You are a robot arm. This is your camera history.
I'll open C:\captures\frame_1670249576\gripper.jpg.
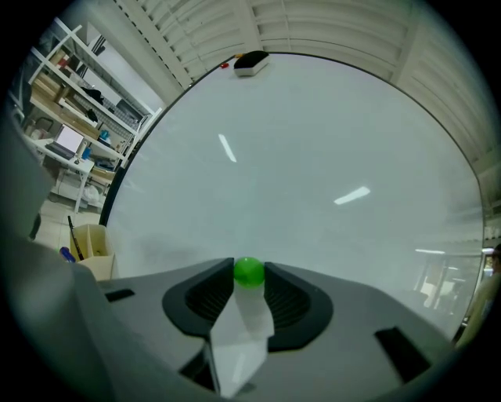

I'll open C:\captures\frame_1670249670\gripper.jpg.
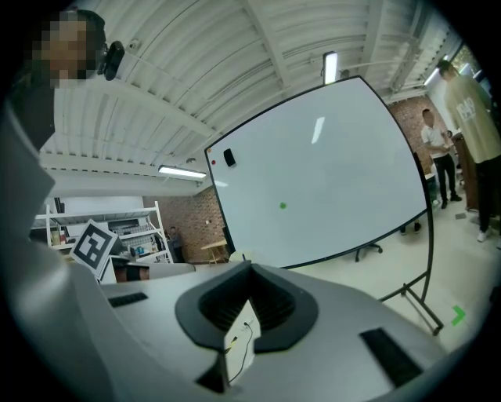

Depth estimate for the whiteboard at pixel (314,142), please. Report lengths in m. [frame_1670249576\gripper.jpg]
Approximately 0.137 m.
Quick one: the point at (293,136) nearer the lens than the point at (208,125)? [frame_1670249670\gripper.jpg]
Yes.
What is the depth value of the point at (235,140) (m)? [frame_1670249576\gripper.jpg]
Approximately 0.163 m.
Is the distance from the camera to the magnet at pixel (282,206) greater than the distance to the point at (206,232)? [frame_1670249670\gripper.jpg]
No.
